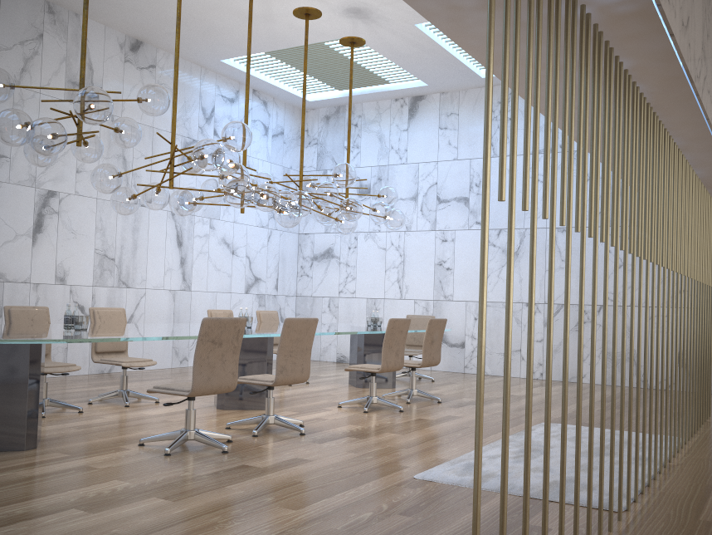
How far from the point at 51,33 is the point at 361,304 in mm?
6985

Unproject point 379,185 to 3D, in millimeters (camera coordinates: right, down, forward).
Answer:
(444, -1538, 13885)

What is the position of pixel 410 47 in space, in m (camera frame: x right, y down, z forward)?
(0.81, -3.29, 11.10)

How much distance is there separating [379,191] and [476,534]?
7961 mm

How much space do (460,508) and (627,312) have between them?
8226mm

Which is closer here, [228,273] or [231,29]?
[231,29]

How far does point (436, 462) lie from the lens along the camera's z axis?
17.5ft

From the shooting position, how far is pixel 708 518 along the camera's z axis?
162 inches

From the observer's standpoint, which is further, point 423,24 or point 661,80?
point 423,24

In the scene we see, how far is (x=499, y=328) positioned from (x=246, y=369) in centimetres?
612

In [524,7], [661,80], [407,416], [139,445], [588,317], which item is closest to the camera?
[524,7]

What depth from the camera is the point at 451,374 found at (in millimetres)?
12507

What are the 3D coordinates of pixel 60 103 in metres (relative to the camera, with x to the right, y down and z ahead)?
(-3.99, -2.22, 9.96)

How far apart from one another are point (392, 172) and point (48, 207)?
6297 mm

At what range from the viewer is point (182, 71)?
11953mm

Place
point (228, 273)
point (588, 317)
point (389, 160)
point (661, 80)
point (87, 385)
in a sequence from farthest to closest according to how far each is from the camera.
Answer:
point (389, 160)
point (228, 273)
point (588, 317)
point (87, 385)
point (661, 80)

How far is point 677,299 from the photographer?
5.91m

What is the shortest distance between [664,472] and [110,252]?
809cm

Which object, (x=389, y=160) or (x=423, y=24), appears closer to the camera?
(x=423, y=24)

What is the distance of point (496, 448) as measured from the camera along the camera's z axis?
5856 millimetres

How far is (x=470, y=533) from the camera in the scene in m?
3.67

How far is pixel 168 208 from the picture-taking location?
460 inches

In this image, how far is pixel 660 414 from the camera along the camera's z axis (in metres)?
5.25
